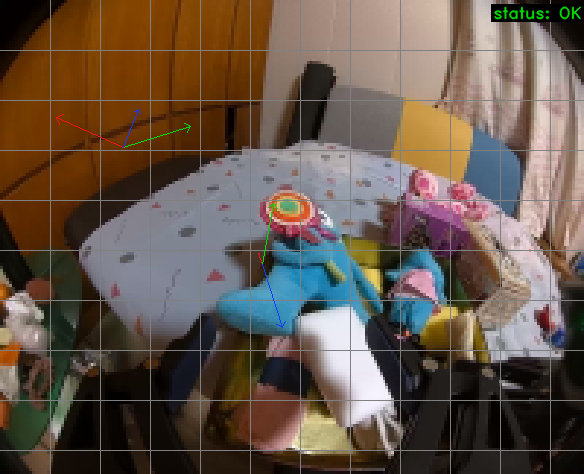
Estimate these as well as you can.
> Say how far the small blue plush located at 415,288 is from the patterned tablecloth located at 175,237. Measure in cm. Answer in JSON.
{"estimate_cm": 37.8}
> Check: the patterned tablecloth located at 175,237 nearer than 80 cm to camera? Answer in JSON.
{"estimate": true}
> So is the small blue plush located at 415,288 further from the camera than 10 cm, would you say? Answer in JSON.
{"estimate": true}
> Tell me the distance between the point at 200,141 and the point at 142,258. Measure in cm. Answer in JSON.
{"estimate_cm": 86.9}
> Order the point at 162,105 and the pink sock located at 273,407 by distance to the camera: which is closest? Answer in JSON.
{"estimate": "pink sock located at 273,407"}
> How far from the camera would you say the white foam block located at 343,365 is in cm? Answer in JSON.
{"estimate_cm": 15.0}
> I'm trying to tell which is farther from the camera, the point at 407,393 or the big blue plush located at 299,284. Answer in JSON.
{"estimate": "big blue plush located at 299,284"}
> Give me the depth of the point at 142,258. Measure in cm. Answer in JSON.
{"estimate_cm": 31.0}
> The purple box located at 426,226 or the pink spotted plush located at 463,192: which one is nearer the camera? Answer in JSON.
{"estimate": "purple box"}
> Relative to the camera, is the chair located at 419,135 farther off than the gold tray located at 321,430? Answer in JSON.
{"estimate": true}
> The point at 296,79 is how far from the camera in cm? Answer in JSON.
{"estimate_cm": 109.8}
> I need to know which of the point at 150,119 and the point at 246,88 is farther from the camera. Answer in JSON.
{"estimate": "point at 246,88"}
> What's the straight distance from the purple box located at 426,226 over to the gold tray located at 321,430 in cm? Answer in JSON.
{"estimate_cm": 32.0}
